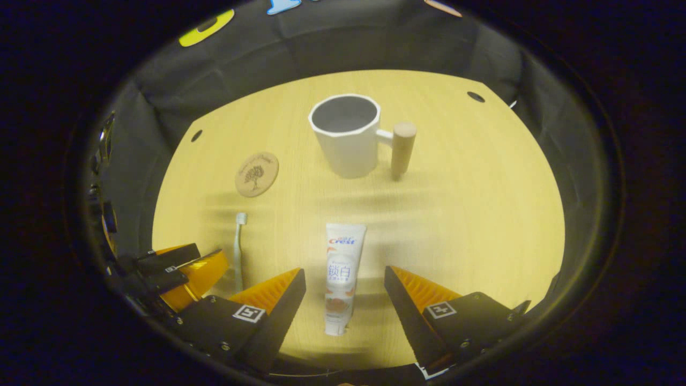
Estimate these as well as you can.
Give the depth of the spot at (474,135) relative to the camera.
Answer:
About 27.0 cm from the camera.
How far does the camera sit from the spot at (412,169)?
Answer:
Roughly 26.1 cm from the viewpoint.
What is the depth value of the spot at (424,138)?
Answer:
I'd estimate 27.9 cm.
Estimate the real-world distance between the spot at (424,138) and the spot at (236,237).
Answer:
Looks like 39.3 cm.
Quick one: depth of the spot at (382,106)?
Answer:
Looks like 31.6 cm.
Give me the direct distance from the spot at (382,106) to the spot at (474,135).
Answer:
About 21.6 cm, straight-line.
